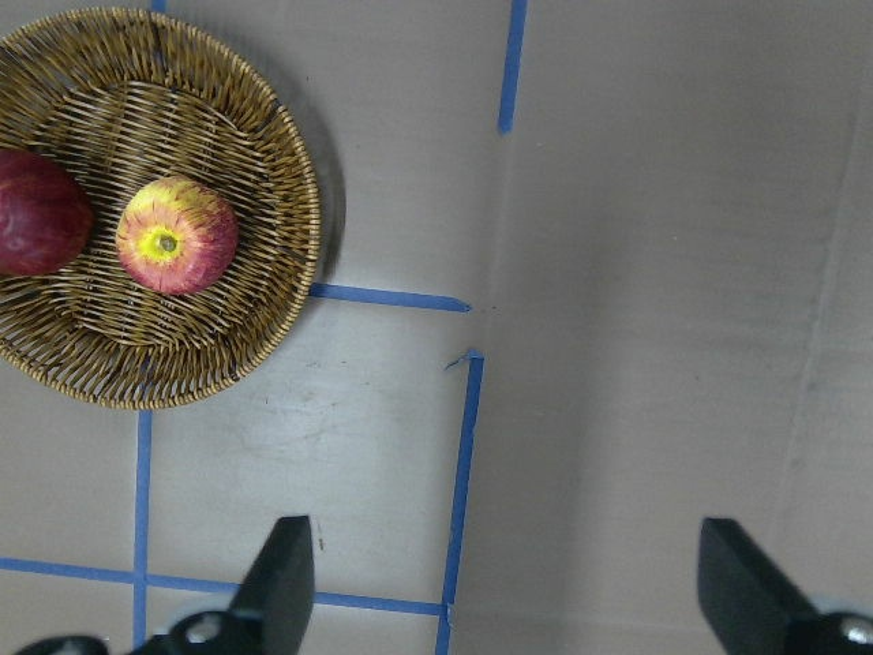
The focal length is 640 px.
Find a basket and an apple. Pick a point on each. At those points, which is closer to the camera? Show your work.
Basket: at (128, 96), depth ≈ 42.1 cm
Apple: at (178, 235), depth ≈ 37.2 cm
Comparison: 37.2 < 42.1
Closer: apple
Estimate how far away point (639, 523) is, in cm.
48.1
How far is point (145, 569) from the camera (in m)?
0.49
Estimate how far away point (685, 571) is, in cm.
48.8
